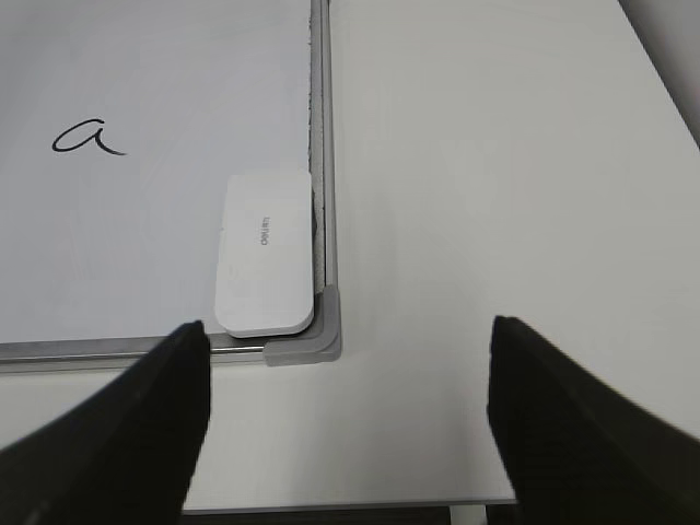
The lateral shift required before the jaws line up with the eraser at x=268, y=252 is 4.8 centimeters left.
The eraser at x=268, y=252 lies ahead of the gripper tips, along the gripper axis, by 22.3 centimeters.
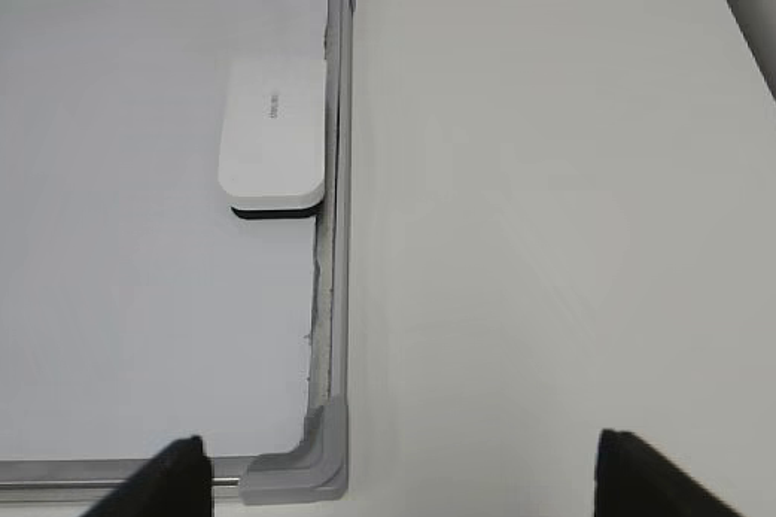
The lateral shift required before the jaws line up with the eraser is 7.1 centimeters left.
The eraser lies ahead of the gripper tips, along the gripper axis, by 36.3 centimeters.
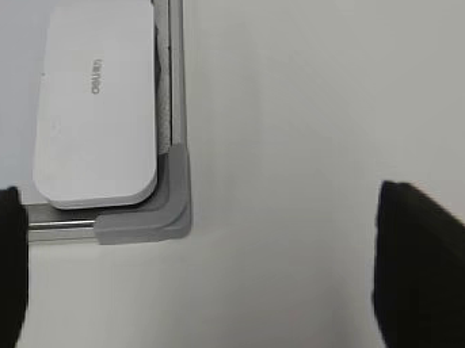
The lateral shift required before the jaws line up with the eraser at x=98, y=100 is 4.9 centimeters left.
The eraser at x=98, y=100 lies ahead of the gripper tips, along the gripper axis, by 22.0 centimeters.
